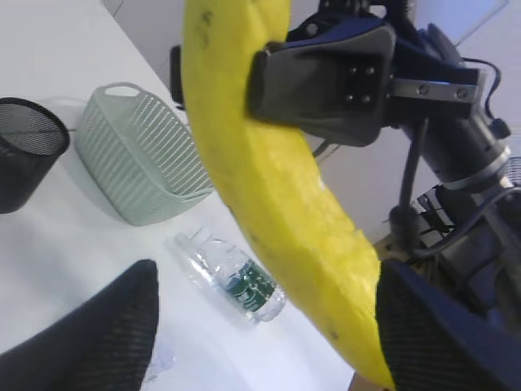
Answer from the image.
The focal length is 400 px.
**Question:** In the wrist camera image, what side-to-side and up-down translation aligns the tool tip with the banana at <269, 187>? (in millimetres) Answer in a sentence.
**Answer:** The move is 1 millimetre right and 3 millimetres up.

